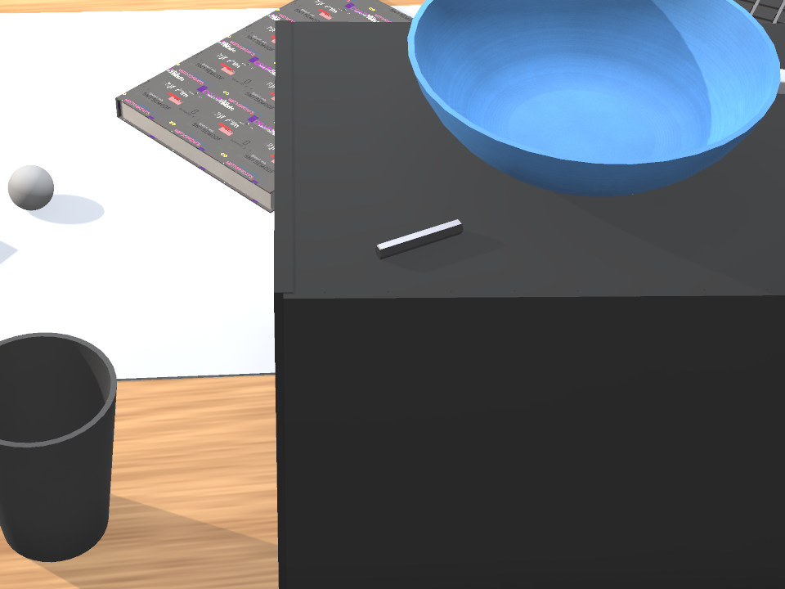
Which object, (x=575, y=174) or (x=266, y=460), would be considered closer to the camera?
(x=575, y=174)

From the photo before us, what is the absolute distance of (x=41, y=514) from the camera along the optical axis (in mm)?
858

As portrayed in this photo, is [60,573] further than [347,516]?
Yes

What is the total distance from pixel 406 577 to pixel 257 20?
1.754ft

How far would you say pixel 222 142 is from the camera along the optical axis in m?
1.138

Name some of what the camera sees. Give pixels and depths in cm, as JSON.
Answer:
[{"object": "cup", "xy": [65, 469], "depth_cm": 83.6}]

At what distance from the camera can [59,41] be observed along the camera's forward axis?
1251 millimetres

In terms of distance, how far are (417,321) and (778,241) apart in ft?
0.561

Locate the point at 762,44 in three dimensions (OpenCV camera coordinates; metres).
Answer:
(0.175, -0.118, 0.795)

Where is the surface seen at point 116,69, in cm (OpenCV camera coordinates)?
(-20.2, -16.4, 122.7)

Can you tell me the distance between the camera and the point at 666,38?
841mm

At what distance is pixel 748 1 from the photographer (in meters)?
1.296

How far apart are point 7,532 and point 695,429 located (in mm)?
364

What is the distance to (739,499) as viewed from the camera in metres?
0.830

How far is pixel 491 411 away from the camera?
2.555ft

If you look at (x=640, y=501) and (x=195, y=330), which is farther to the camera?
(x=195, y=330)

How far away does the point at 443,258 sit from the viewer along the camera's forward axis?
0.749m

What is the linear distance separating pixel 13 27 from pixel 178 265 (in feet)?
1.000
